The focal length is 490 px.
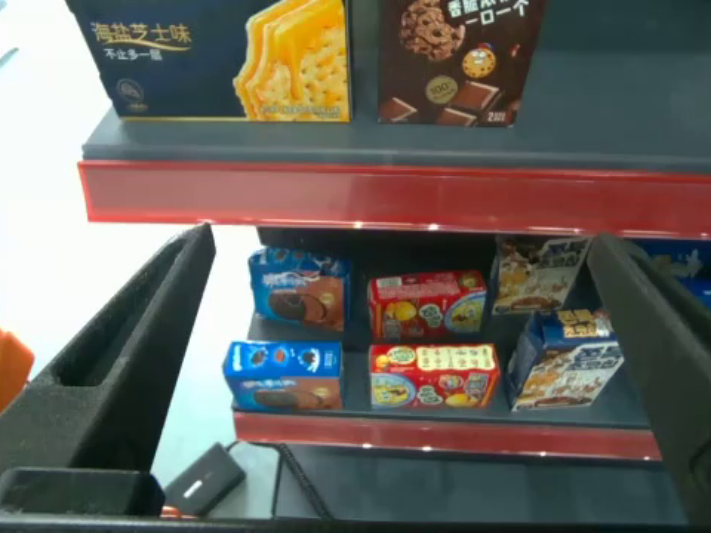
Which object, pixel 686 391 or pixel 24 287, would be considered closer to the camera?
pixel 686 391

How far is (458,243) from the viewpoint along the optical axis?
66.7 cm

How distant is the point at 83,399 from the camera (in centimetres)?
7.7

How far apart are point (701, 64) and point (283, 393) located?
49.6 cm

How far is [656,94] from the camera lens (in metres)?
0.331

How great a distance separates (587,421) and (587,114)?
1.322 feet

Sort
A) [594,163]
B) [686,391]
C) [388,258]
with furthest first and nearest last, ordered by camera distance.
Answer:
[388,258] > [594,163] > [686,391]

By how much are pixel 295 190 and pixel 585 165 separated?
171 mm

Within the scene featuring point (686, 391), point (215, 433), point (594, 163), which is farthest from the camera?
point (215, 433)

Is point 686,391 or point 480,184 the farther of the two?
point 480,184

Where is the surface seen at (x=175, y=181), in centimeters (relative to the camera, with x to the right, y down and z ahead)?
(-10.7, -5.1, 29.7)

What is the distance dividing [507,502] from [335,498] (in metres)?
0.311

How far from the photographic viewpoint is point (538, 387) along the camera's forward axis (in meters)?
0.546

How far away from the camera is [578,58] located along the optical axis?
0.359 meters

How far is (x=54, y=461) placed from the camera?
6.7 cm

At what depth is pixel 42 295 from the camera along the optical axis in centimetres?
123.3

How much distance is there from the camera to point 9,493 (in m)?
0.062

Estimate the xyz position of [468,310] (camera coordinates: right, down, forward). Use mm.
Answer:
(141, 53, 603)

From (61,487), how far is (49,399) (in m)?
0.018

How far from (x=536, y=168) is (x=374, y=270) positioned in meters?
0.374

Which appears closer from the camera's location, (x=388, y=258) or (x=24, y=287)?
(x=388, y=258)

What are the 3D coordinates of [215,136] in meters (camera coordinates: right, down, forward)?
(-0.083, -0.078, 0.296)

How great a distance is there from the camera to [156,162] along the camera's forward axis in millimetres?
296
